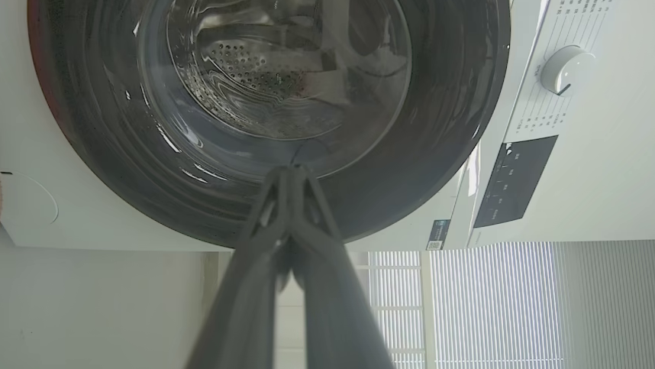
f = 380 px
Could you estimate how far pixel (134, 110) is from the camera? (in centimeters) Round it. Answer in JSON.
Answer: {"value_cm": 42}
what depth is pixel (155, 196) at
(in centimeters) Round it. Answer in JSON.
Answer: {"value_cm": 47}
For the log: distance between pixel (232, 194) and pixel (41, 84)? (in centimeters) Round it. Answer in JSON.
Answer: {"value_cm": 25}
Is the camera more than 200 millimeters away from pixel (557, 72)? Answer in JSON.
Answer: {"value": true}
